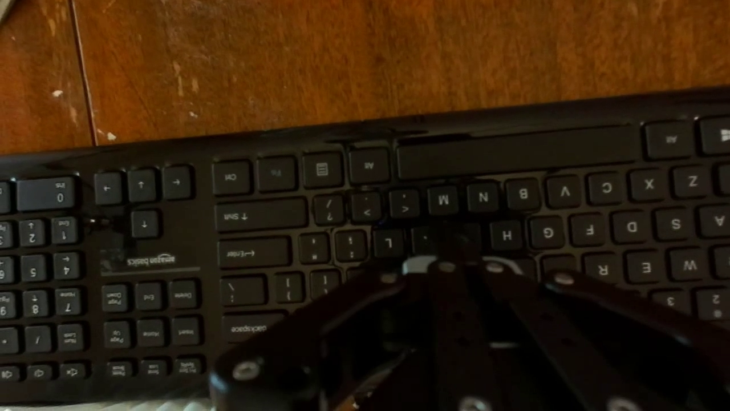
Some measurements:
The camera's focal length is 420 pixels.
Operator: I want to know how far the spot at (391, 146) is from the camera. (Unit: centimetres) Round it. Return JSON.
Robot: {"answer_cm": 21}
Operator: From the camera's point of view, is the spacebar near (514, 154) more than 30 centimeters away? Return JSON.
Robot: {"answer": false}
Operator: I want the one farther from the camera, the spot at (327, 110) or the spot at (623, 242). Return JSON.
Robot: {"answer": "spot at (327, 110)"}
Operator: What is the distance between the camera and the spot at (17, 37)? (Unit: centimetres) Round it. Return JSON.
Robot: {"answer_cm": 24}
